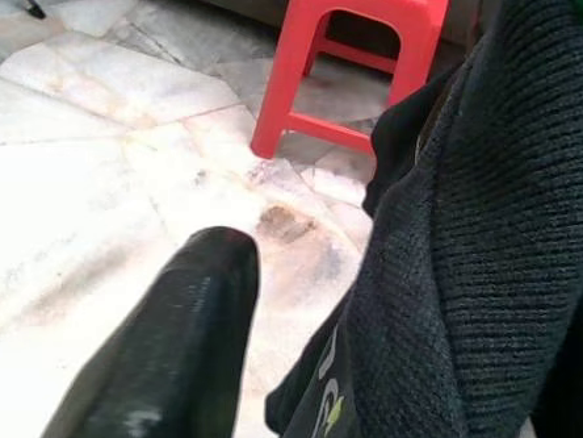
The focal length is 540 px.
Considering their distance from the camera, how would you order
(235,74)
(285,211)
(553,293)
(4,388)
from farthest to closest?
(235,74)
(285,211)
(4,388)
(553,293)

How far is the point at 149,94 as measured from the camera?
124.9 centimetres

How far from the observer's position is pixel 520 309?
0.195 feet

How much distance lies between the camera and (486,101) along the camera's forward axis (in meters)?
0.063

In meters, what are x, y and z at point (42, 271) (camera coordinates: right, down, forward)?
(-0.419, 0.089, 0.938)

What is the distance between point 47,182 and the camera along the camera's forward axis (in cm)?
105.0

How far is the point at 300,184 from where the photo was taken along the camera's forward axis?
115.4 cm

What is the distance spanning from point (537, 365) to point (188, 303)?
44mm

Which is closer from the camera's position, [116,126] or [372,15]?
[372,15]

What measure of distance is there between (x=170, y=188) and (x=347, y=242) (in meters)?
0.373

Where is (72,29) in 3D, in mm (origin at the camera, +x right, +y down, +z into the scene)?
(-531, -463, 1344)

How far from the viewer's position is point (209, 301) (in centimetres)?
7.3

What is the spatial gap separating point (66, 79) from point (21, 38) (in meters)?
0.176

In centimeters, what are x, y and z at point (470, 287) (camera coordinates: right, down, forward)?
(2.1, 0.8, 6.1)

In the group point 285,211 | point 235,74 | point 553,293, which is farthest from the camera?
point 235,74

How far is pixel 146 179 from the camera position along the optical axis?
1092 millimetres

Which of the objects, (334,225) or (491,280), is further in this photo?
(334,225)

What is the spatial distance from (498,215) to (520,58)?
0.061ft

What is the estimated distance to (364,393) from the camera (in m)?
0.062

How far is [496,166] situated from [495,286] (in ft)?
0.047

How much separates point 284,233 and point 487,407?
39.78 inches

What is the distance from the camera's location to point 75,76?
48.83 inches

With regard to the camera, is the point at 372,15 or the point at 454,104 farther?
the point at 372,15
